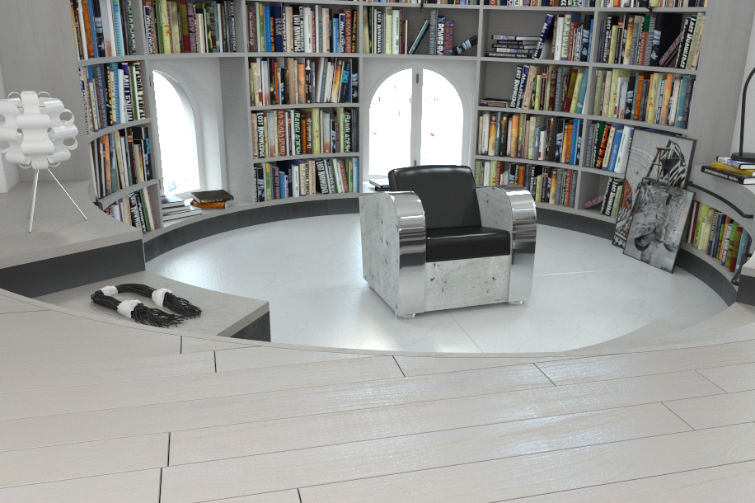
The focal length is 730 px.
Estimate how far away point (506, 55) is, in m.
5.830
